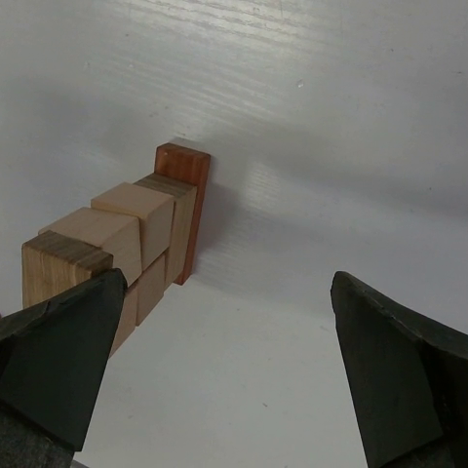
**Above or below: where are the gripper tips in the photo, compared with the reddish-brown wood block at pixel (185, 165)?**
Below

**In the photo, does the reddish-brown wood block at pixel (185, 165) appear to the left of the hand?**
Yes

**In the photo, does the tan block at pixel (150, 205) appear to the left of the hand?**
Yes

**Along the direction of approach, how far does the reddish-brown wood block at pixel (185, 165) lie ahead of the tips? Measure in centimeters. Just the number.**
9.1

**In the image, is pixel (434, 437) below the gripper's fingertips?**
Yes

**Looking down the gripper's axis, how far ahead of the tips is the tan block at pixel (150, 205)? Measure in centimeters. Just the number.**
4.5

